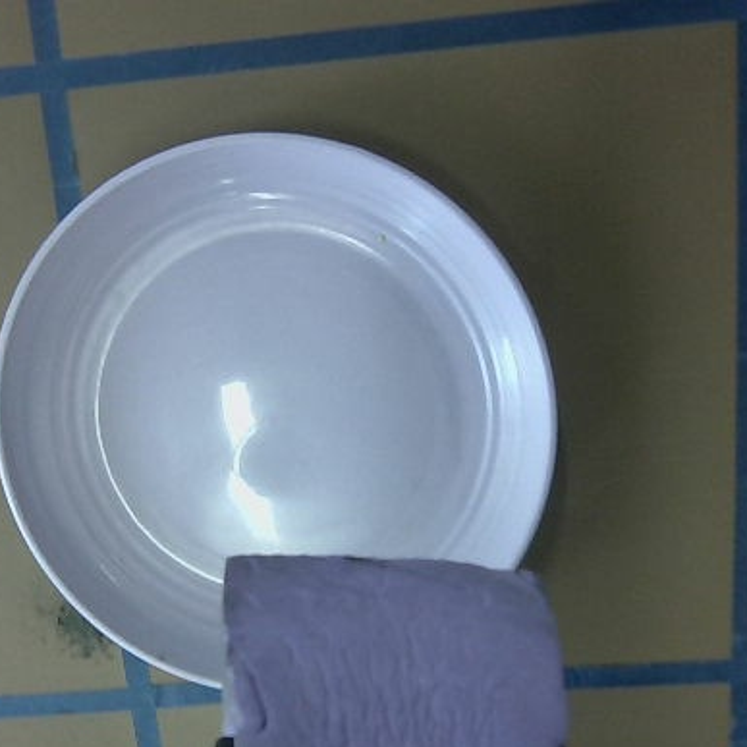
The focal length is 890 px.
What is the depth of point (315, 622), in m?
0.15
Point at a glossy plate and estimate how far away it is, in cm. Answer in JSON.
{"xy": [62, 466], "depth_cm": 33.6}
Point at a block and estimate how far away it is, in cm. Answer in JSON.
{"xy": [392, 717], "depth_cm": 14.4}
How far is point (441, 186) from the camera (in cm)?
31.6
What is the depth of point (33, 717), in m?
0.37
